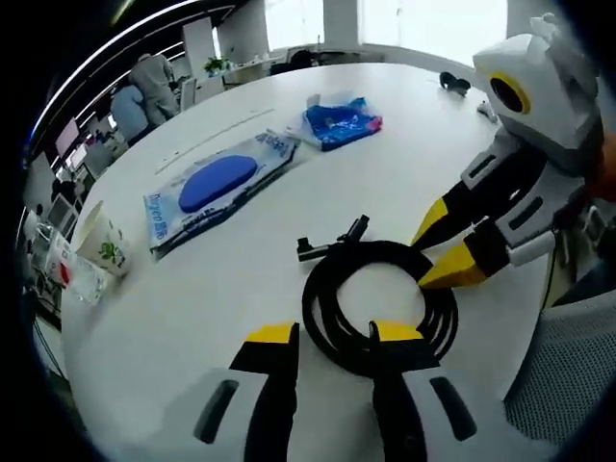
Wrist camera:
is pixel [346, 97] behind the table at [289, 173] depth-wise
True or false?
True.
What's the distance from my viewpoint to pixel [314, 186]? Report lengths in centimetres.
From the lens, pixel [314, 186] is about 21.4 centimeters away.
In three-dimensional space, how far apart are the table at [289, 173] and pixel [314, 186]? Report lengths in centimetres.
From the table at [289, 173] to pixel [314, 186] it is 4.1 centimeters.
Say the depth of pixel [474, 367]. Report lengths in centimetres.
In this image, the depth of pixel [474, 367] is roughly 10.0 centimeters.
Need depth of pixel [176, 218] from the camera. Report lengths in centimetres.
In this image, the depth of pixel [176, 218] is roughly 18.9 centimeters.
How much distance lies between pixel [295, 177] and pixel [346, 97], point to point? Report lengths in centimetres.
As the crow flies, pixel [295, 177] to pixel [346, 97] is 18.6 centimeters.
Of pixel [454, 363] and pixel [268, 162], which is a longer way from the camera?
Between pixel [268, 162] and pixel [454, 363], the one that lies farther from the camera is pixel [268, 162].
